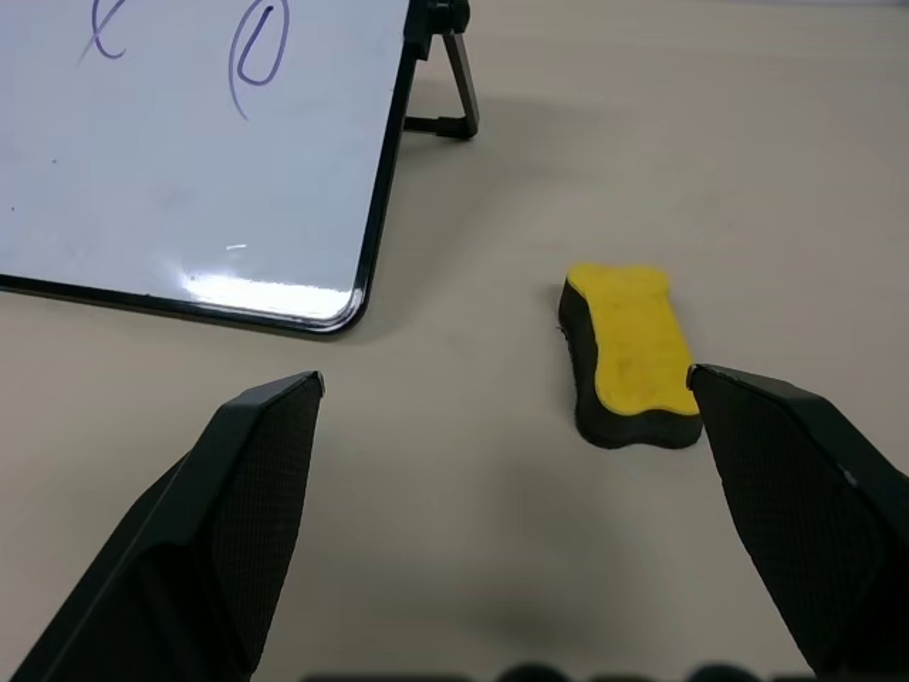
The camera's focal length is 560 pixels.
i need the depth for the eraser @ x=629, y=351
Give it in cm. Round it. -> 18 cm
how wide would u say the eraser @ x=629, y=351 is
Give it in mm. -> 36 mm
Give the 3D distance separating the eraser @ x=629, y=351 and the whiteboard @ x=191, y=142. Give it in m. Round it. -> 0.17 m
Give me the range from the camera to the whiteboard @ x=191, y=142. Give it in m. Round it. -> 0.20 m
